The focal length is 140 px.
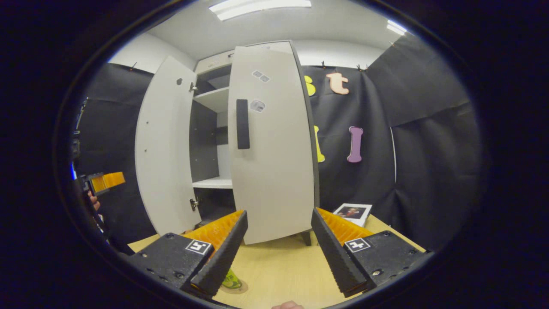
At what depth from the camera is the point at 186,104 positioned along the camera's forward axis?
424 millimetres

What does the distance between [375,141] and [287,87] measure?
29.90 inches

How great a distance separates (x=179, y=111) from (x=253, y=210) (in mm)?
472

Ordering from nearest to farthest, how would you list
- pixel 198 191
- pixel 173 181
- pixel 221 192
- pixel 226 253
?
pixel 226 253 < pixel 173 181 < pixel 198 191 < pixel 221 192

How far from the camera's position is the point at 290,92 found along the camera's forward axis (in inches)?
16.17

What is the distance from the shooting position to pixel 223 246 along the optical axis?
7.5 cm

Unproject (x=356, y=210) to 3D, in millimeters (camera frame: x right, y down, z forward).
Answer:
(358, 261, 487)

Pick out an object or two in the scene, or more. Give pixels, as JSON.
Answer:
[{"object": "light wooden table", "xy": [283, 266]}, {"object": "green bottle", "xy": [231, 281]}]

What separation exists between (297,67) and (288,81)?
9.9 centimetres

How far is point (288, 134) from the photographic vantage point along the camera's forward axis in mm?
406

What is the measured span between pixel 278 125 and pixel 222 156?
0.450 m

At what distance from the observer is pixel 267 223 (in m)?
0.389

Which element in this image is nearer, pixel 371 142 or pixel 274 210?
pixel 274 210

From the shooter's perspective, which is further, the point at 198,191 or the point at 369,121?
the point at 369,121

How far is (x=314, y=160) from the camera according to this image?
41.9cm

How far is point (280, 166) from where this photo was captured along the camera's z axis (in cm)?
39.7

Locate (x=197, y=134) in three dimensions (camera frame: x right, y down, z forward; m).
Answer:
(-0.347, -0.118, 0.532)

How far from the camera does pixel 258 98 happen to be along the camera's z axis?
1.258ft
